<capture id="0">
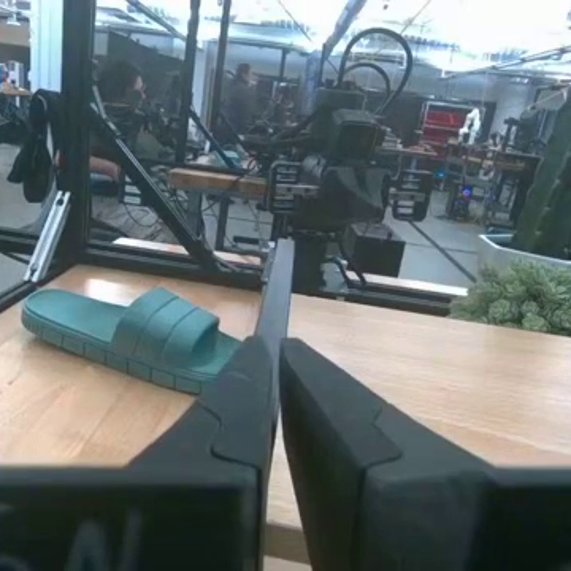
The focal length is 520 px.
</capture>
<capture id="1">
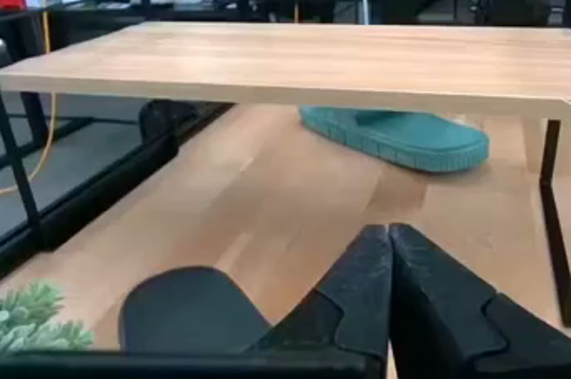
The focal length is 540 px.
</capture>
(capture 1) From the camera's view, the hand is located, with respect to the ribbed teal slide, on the left.
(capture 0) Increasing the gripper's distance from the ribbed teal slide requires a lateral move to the right.
